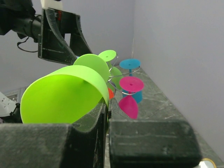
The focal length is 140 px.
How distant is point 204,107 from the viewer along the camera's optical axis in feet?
1.888

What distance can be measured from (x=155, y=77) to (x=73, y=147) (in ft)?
2.848

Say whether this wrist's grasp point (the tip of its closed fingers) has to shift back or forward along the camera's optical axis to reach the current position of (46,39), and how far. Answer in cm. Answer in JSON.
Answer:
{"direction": "forward", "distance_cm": 12.9}

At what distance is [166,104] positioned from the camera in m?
0.769

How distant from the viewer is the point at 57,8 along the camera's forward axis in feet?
0.939

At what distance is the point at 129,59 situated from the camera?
1.688ft

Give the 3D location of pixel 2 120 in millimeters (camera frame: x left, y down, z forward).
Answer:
(481, 159, 582)

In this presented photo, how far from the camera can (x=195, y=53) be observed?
538 millimetres

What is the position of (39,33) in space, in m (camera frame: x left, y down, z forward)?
(0.166, -0.110, 0.303)

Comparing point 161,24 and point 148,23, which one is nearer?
point 161,24

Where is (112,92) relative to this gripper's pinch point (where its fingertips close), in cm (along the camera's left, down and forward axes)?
(0.3, 1.2, 24.9)

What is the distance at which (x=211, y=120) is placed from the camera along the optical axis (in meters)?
0.561

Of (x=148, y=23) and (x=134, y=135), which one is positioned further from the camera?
(x=148, y=23)

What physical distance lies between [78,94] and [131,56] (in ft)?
3.062

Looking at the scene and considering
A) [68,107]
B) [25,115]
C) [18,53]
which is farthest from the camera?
[18,53]

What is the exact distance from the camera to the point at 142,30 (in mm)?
831

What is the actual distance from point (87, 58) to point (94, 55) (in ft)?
0.048

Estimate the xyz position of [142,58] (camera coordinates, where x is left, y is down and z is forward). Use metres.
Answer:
(-0.192, -0.167, 0.932)

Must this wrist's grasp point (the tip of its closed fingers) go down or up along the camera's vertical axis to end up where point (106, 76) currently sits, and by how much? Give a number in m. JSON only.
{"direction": "up", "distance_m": 0.030}

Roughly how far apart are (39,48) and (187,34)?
53.2cm

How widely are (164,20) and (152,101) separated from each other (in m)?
0.423

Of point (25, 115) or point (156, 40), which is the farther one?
point (156, 40)

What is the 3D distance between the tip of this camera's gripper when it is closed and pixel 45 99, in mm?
74

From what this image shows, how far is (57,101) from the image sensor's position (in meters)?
0.166

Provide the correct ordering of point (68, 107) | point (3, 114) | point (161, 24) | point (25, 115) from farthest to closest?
point (161, 24) > point (3, 114) > point (68, 107) > point (25, 115)

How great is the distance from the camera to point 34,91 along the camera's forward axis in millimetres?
138

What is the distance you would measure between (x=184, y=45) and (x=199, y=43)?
0.071 metres
